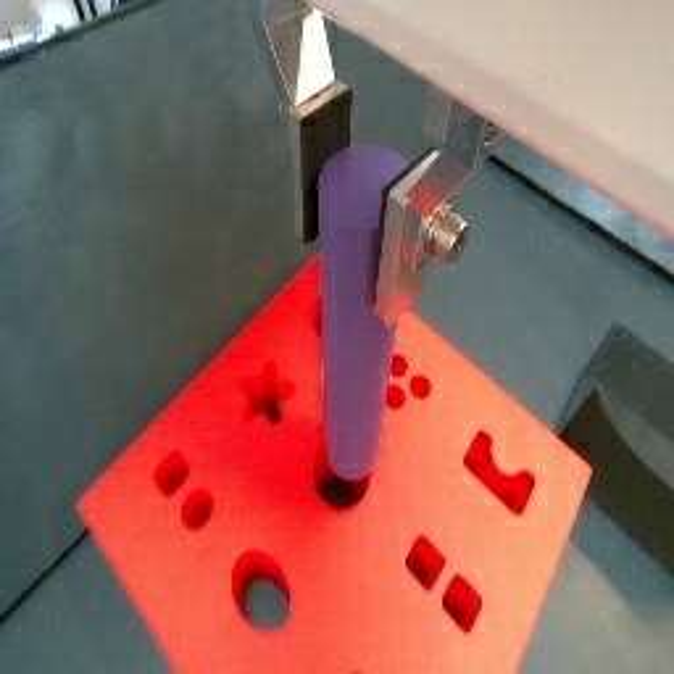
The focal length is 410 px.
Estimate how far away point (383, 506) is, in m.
0.25
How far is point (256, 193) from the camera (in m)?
0.34
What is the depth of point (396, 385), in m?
0.29
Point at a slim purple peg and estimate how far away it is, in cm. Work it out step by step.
Position in the image: (356, 346)
Endpoints: (343, 477), (363, 146)
Size in the image = √((363 − 343)² + (477 − 146)²) = 332 px
Real size ≈ 14.8 cm
Depth = focal length × real size ÷ size in the image = 410 × 14.8 ÷ 332 = 18.3 cm
